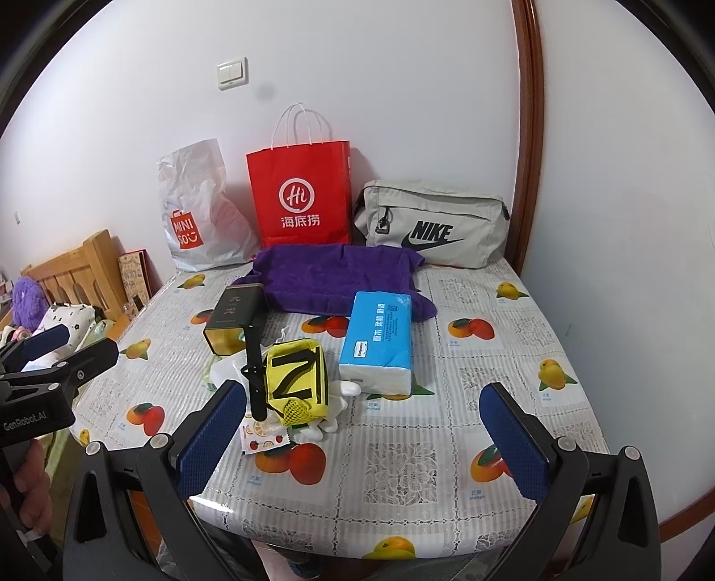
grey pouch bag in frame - true
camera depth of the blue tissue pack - 346 mm
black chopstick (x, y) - no black chopstick in this image
